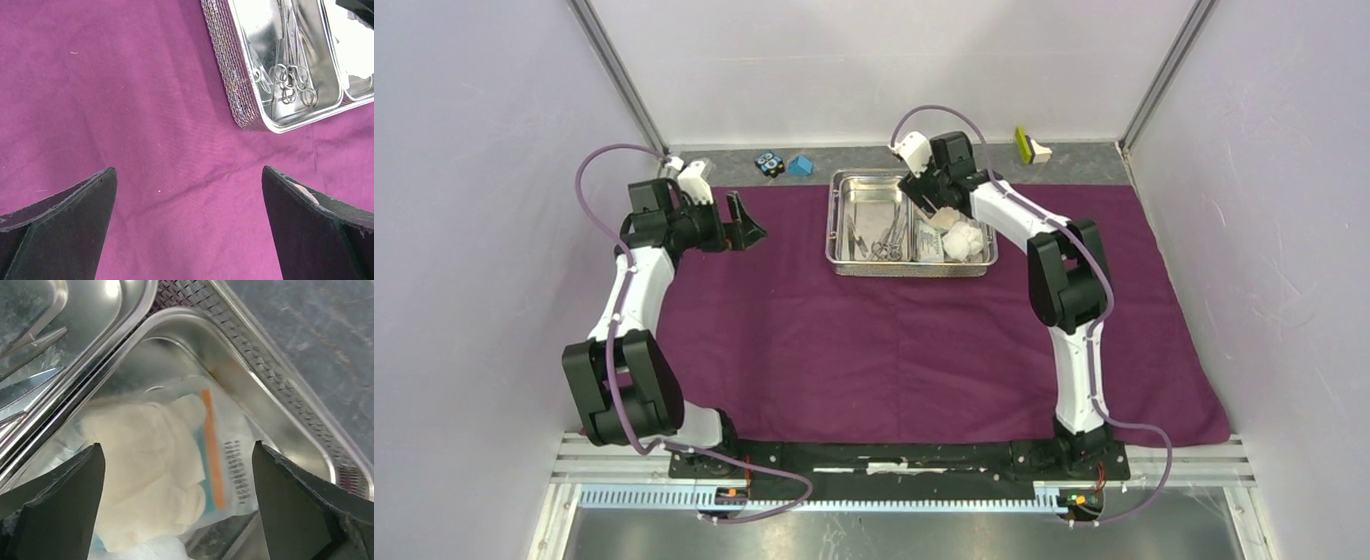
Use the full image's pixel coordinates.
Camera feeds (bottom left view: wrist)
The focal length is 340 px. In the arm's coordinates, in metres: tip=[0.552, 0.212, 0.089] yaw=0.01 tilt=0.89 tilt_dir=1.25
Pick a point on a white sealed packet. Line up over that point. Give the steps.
White sealed packet: pixel (227, 459)
Going straight down, the gripper lands at: (149, 439)
Offset right in the picture ≈ 0.057 m
Offset up in the picture ≈ -0.018 m
Picture right, in the arm's axes = (cos(yaw), sin(yaw)) = (cos(0.01), sin(0.01)) = (1.000, 0.010)
Picture up, in the arm's axes = (-sin(yaw), cos(yaw)) = (-0.010, 1.000)
Move = offset right × picture right + offset up × picture up = 0.057 × (1.000, 0.010) + (-0.018) × (-0.010, 1.000) = (0.057, -0.017) m
Goal = tip + move = (0.552, 0.212) + (0.057, -0.017) = (0.609, 0.195) m
Length of the move = √(0.057² + (-0.017)²) = 0.059 m
Lined up before moving (within 0.02 m)? 0.059 ≥ 0.02, so no
